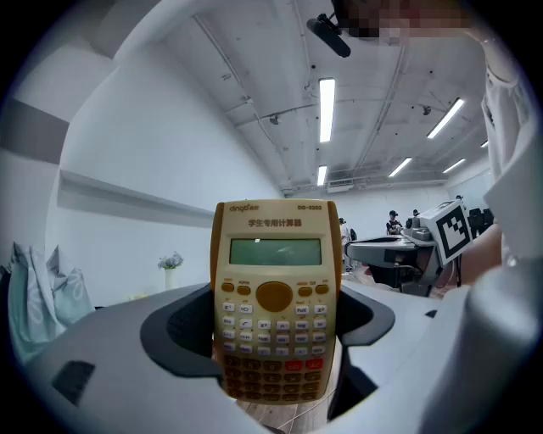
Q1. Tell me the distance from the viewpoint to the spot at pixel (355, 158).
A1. 3.69 m

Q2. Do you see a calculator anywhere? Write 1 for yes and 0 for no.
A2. 1

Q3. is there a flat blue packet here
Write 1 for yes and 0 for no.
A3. 0

